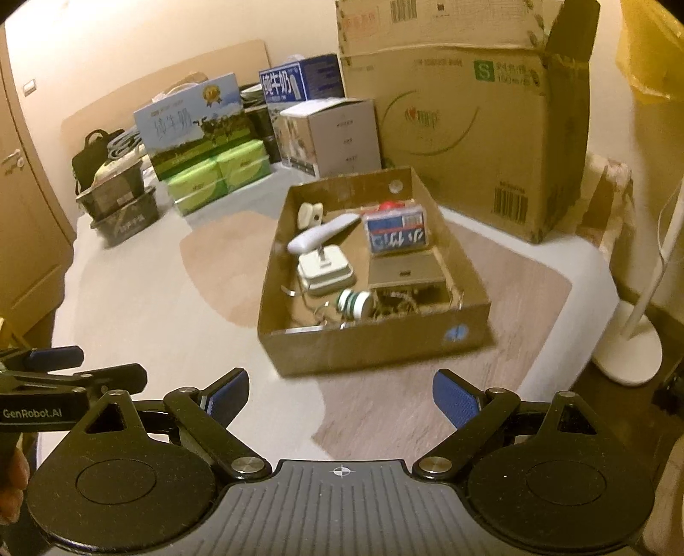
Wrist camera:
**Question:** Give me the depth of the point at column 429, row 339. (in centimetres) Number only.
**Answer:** 28.2

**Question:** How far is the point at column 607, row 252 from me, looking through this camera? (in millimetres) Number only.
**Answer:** 359

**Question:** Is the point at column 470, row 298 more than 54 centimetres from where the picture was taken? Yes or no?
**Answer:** no

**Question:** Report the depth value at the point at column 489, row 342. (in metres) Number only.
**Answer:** 0.295

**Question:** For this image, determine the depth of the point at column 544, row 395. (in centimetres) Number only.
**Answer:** 26.0

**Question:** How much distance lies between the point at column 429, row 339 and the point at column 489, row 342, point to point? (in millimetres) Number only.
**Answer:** 70

